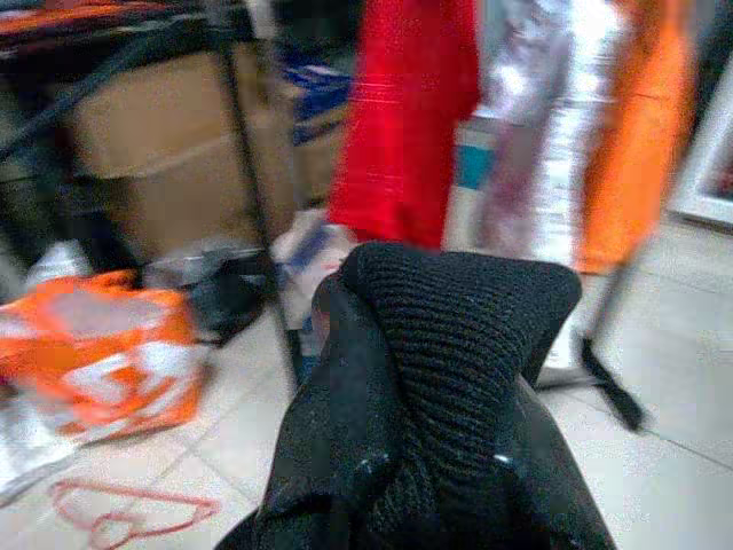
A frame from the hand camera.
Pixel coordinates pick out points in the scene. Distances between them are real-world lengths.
line length the spot at pixel <682, 430> to the spot at pixel <604, 434>:
150 mm.
the spot at pixel <213, 511> depth value:
856 mm.
the spot at pixel <401, 361> depth:
65 mm.
range to the spot at pixel <604, 434>:
930 mm.
the spot at pixel <115, 343> distance from the spot at pixel <75, 397>:
157 mm.
